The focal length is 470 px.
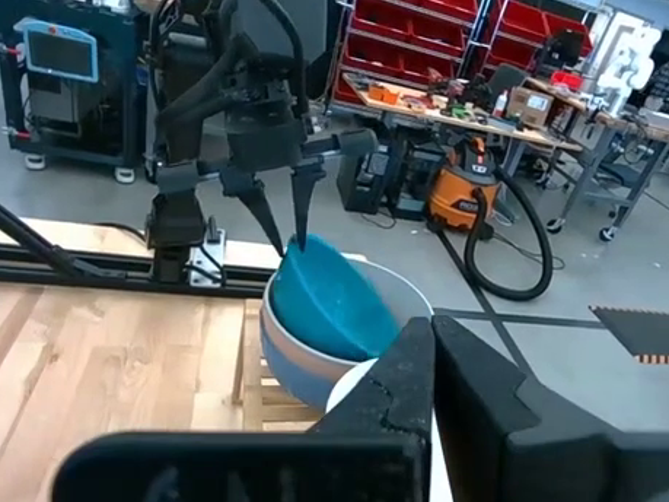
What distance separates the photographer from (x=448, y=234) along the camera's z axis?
125.57 inches

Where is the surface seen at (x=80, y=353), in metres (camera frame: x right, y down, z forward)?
(-0.344, 0.141, 0.674)

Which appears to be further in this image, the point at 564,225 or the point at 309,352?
the point at 564,225

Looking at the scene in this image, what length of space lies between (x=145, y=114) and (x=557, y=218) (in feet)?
9.925

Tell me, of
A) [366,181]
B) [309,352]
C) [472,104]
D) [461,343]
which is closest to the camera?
[461,343]

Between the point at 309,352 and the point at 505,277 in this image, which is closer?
the point at 309,352

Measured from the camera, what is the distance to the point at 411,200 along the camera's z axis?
3.232 meters

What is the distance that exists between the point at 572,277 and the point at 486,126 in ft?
3.914

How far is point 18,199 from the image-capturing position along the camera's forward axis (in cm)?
244.2

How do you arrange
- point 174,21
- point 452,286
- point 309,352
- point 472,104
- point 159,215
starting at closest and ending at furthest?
1. point 309,352
2. point 174,21
3. point 159,215
4. point 452,286
5. point 472,104

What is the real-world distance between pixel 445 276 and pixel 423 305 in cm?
230.6

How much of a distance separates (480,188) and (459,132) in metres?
0.510

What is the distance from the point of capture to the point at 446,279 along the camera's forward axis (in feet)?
8.845

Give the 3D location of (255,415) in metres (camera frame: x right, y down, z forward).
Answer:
(-0.072, 0.153, 0.445)

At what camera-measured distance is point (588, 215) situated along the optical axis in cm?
411.5

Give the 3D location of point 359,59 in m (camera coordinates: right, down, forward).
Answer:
(0.232, -1.719, 4.215)

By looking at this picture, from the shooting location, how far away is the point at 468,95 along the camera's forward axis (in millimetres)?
3444

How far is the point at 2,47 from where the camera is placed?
2.377 meters

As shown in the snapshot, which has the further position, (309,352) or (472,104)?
(472,104)

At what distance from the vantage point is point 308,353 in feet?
1.294

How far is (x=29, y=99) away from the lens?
2.602 m

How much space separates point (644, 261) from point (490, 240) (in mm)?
1432

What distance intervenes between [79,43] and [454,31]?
10.270 ft
